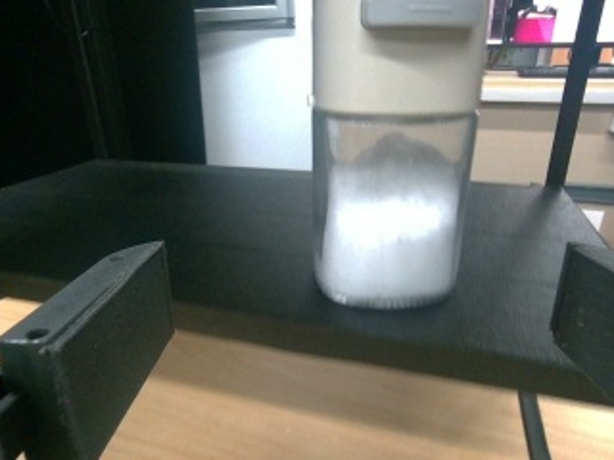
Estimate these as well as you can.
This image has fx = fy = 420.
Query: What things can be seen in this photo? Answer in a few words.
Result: Container of white powder, black shelf, gripper fingers, wooden surface, cable
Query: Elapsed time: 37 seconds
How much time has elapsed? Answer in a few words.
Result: 37 seconds
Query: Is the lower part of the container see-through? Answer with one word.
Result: Yes
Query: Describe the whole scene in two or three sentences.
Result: A clear container with a beige upper part, partly filled with white powder, stands on a black shelf. Two dark gripper fingers reach in from the left and right sides, and a light wooden surface lies below the shelf. The background shows a pale panel, some dark areas and a bright pink object at the upper right.
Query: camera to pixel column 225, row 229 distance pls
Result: The camera is 244 millimetres from pixel column 225, row 229.
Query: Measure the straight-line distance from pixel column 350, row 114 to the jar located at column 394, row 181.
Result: ~29 millimetres
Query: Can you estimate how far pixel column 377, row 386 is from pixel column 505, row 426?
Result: Estimated: 86 millimetres.
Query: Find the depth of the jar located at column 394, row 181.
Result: About 153 millimetres.
